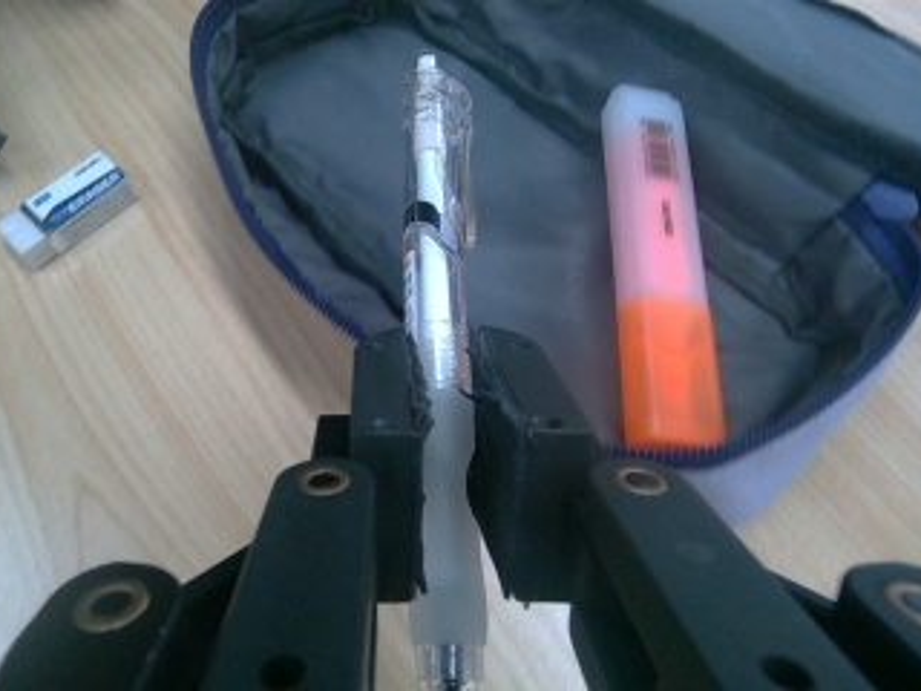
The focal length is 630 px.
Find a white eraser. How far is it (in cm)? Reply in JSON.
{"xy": [70, 211], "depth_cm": 20.4}
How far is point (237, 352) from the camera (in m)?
0.194
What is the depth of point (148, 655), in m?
0.051
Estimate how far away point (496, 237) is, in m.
0.200
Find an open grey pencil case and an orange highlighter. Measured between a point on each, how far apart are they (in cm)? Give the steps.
Open grey pencil case: pixel (585, 131), depth ≈ 21.8 cm
Orange highlighter: pixel (660, 274), depth ≈ 17.4 cm
Offset across the image ≈ 5.6 cm
Depth offset = 21.8 − 17.4 = 4.4 cm
Total distance = √(offset across the image² + depth offset²) = √(5.6² + 4.4²) = 7.1 cm
